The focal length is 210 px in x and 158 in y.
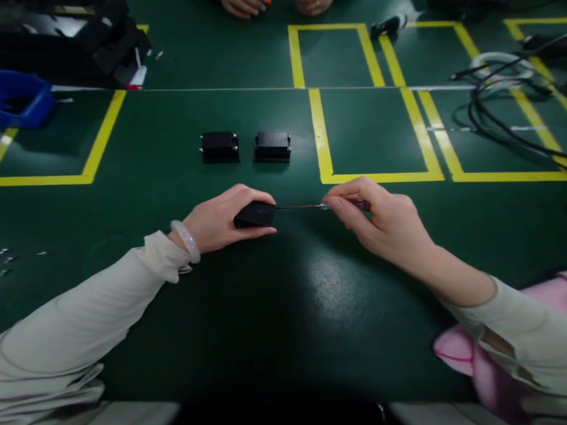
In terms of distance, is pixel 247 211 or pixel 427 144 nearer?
pixel 247 211

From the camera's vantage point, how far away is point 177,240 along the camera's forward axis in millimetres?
224

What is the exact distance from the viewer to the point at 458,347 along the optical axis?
9.55 inches

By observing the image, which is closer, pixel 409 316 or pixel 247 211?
pixel 247 211

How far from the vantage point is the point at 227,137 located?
31.2cm

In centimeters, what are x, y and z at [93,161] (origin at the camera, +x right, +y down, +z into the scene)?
(-31.3, -11.2, 32.8)

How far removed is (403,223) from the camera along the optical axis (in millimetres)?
180

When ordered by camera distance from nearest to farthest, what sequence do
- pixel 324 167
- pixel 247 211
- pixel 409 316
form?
pixel 247 211 → pixel 409 316 → pixel 324 167

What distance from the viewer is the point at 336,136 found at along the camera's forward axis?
1064 mm

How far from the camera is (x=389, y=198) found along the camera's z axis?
0.582ft

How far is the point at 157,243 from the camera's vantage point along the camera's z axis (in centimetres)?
22.0

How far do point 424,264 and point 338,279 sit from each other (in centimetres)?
12.3

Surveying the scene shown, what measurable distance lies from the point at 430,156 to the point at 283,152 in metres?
0.242

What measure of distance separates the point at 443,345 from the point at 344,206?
237mm

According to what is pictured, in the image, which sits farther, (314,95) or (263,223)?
(314,95)

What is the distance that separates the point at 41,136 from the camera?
35.3 cm

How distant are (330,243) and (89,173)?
0.399 metres

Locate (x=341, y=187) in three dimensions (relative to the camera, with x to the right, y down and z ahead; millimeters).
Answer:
(50, -29, 190)

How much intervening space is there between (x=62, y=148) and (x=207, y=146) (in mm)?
275

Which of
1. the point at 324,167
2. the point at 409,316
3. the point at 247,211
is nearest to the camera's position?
the point at 247,211

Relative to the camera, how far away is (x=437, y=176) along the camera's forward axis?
344mm

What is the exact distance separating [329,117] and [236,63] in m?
0.694

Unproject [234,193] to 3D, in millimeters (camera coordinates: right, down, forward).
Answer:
(-58, -29, 246)
